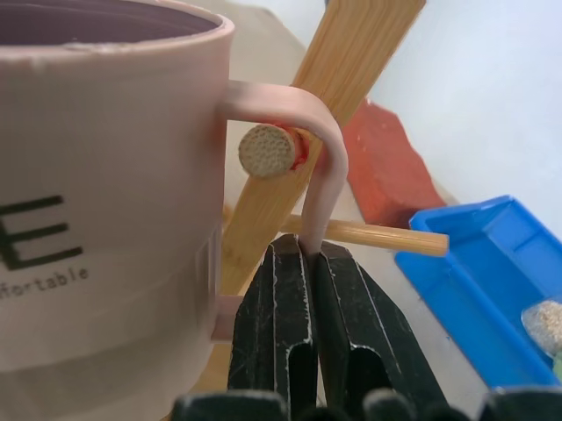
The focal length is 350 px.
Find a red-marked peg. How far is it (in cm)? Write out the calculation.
Position in the image: (268, 151)
Opposite edges: (273, 125), (273, 176)
Size in the image = 176 - 125 = 51 px
Real size ≈ 1.1 cm
Depth = focal length · real size / size in the image = 350 · 1.1 / 51 = 7.5 cm
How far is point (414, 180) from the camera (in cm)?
41.8
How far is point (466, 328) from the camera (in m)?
0.304
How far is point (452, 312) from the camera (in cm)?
31.4
